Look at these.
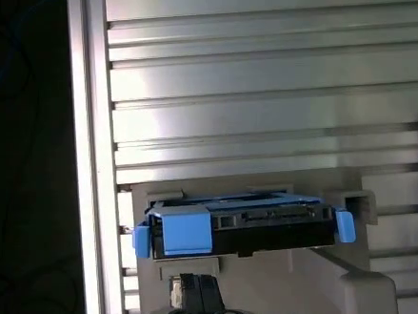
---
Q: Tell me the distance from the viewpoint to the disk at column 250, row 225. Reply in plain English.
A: Estimated at 21.0 cm.
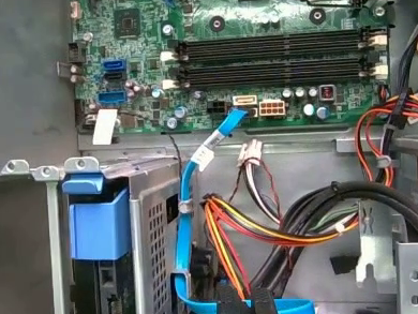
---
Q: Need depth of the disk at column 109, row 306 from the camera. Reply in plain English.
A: Approximately 20.6 cm.
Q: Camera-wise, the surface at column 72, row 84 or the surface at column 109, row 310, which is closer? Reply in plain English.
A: The surface at column 109, row 310 is closer.
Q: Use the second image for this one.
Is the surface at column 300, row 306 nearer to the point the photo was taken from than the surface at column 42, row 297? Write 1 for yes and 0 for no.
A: 1
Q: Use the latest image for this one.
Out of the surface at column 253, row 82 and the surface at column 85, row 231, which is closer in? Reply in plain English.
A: The surface at column 85, row 231 is closer.
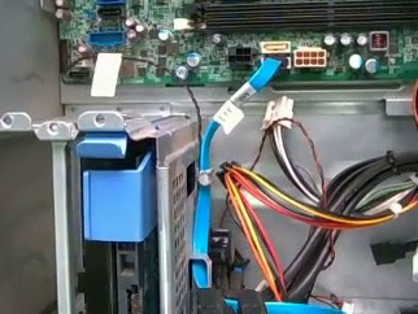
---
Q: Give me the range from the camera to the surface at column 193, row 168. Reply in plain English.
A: It's roughly 27.1 cm from the lens.
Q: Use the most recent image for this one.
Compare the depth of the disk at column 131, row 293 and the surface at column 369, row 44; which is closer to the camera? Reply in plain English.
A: Going with the disk at column 131, row 293.
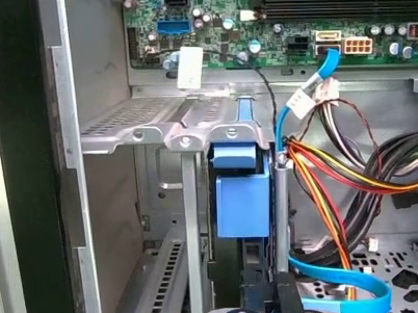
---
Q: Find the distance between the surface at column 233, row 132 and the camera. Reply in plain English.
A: About 15.9 cm from the camera.
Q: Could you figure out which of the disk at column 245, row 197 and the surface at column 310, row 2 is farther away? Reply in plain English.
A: The surface at column 310, row 2 is farther.
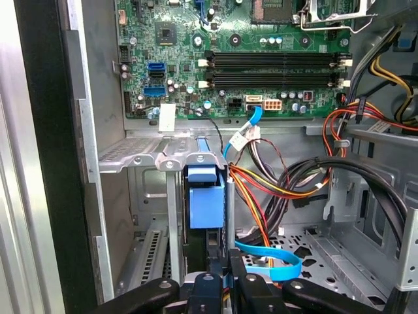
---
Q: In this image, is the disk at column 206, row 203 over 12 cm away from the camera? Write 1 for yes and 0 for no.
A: 1
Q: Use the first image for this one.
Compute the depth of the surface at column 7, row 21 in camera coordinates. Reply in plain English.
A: About 115.2 cm from the camera.
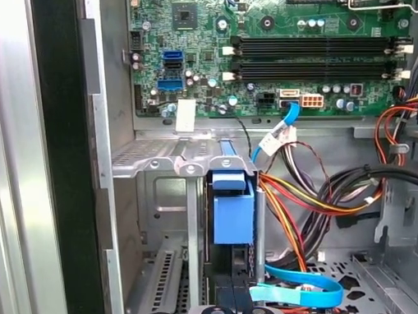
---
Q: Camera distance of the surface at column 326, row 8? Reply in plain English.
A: Around 28.3 cm.
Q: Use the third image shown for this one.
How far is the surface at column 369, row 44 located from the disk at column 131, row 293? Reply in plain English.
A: Looks like 20.0 cm.
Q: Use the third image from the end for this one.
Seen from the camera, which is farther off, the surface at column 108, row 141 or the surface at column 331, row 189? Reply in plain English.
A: I'd go with the surface at column 331, row 189.
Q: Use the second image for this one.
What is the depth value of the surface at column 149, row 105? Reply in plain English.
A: The surface at column 149, row 105 sits about 33.5 cm away.
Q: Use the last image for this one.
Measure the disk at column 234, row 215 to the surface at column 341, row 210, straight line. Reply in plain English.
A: Roughly 12.6 cm in a straight line.
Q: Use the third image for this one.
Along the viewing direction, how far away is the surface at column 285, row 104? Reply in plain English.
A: About 31.3 cm from the camera.
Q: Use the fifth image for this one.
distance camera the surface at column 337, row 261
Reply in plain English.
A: It's 28.1 cm away.
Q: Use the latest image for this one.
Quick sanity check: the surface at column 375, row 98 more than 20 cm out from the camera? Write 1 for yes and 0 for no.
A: 1
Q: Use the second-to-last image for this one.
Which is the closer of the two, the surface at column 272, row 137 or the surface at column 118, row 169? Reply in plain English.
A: Should be the surface at column 118, row 169.
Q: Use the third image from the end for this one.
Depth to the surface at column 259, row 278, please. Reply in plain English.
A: It's 18.2 cm away.
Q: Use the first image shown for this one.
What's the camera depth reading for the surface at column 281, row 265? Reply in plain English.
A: 36.1 cm from the camera.
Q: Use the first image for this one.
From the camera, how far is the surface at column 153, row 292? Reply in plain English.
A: I'd estimate 34.6 cm.
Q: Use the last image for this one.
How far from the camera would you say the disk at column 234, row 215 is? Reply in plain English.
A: Depth: 16.7 cm.
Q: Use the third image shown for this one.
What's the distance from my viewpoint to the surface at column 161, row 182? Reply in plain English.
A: It's about 19.6 cm away.
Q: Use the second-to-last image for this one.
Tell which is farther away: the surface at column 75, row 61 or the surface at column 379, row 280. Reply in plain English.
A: The surface at column 379, row 280 is deeper.
